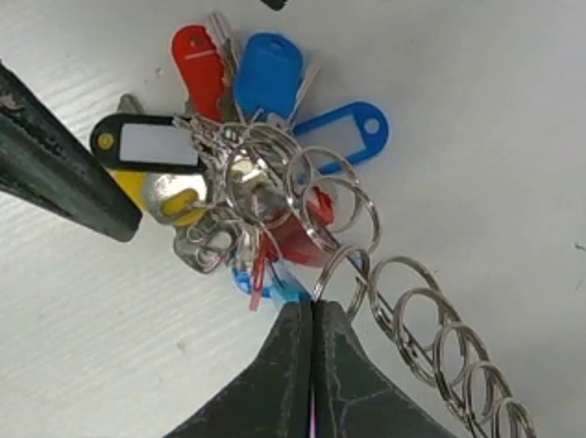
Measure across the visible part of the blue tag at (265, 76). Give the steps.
True size ≈ 2.2 cm
Endpoints: (240, 70), (298, 86)
Apparent size = √((298 − 240)² + (86 − 70)²) = 60 px
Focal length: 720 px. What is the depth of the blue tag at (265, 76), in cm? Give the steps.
Depth = focal length × true size ÷ apparent size = 720 × 2.2 ÷ 60 = 26.4 cm
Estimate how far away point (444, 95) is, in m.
0.275
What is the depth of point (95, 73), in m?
0.275
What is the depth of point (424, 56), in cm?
27.5
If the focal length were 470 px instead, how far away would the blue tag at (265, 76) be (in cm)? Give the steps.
Depth = focal length × true size ÷ apparent size = 470 × 2.2 ÷ 60 = 17.2 cm
